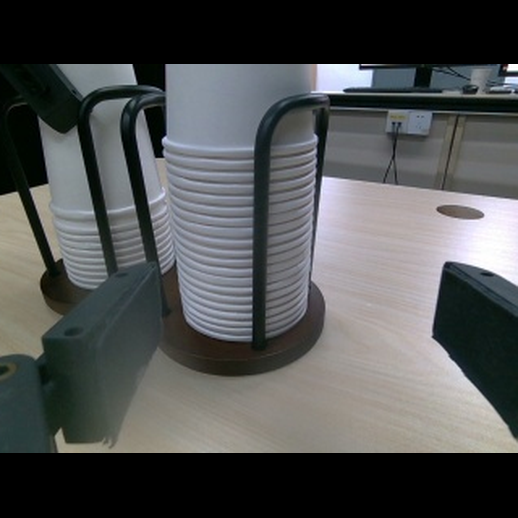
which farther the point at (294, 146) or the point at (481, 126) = point at (481, 126)
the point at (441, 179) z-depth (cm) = 146.5
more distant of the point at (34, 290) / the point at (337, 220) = point at (337, 220)
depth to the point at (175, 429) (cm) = 15.3
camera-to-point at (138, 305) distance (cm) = 8.1
